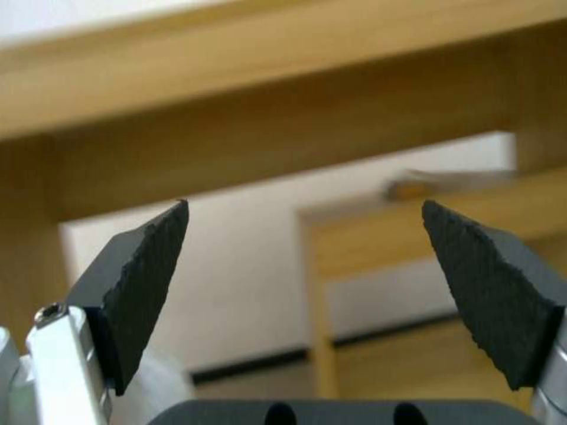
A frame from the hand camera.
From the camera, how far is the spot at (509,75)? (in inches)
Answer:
30.0 inches
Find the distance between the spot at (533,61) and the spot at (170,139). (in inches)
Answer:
36.4 inches
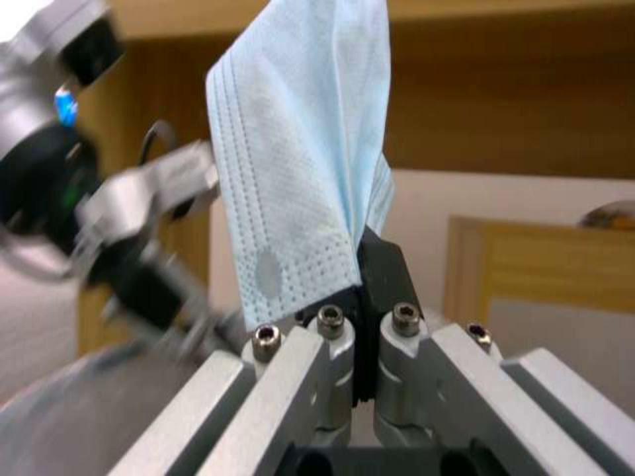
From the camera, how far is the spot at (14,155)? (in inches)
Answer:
7.1 inches
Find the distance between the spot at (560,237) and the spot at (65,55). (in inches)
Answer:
22.9 inches
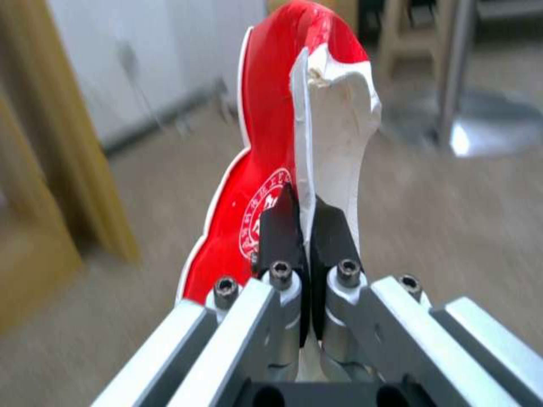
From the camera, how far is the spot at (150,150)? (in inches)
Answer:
49.1 inches
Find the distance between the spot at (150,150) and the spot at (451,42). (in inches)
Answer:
47.8 inches
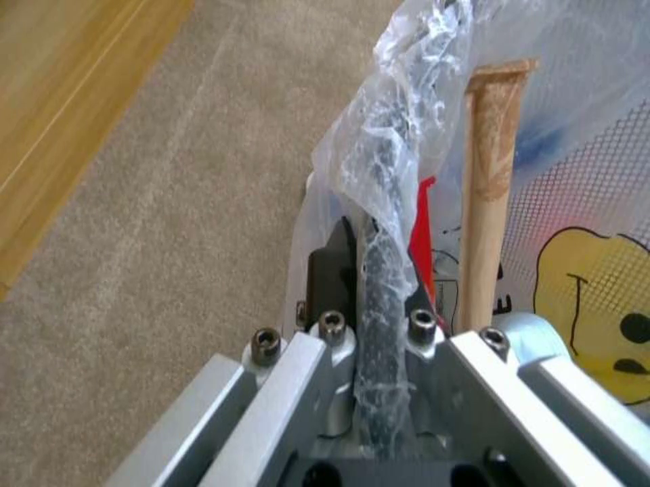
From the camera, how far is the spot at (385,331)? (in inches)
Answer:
4.0 inches
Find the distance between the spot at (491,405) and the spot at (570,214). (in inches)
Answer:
7.0 inches
